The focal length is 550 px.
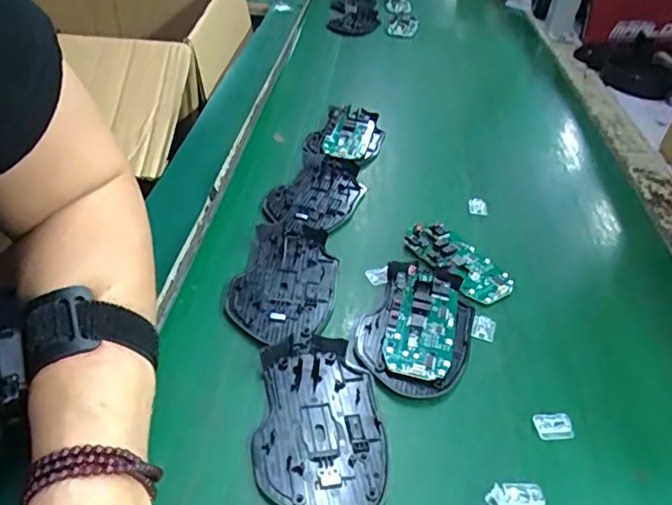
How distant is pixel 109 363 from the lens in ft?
0.812

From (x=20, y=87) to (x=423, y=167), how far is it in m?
0.429

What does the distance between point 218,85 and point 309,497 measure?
438 millimetres

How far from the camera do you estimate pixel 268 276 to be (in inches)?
15.67

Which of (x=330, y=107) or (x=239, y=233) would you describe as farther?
(x=330, y=107)

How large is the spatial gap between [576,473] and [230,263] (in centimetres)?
26.1

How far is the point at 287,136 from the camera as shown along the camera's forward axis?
54.1 cm

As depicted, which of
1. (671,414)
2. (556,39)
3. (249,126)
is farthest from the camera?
(556,39)

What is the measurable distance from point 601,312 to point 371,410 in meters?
0.215

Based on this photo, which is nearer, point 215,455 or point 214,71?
point 215,455

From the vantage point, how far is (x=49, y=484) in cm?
20.7

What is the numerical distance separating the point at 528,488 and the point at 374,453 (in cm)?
8.5

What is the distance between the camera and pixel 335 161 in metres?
0.503

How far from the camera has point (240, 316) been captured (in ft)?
1.210

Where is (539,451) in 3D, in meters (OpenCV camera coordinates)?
(0.119, 0.116, 0.319)

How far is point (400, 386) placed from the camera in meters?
0.341

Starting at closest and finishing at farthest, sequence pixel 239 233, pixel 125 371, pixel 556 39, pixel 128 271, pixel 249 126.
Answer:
pixel 125 371, pixel 128 271, pixel 239 233, pixel 249 126, pixel 556 39

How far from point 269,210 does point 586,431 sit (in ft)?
0.914

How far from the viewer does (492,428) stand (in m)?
0.328

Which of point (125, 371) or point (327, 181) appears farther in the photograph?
point (327, 181)

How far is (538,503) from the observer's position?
0.962ft

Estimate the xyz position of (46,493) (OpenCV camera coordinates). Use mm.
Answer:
(-109, 91, 205)

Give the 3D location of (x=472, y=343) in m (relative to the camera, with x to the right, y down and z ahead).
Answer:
(0.095, 0.063, 0.379)
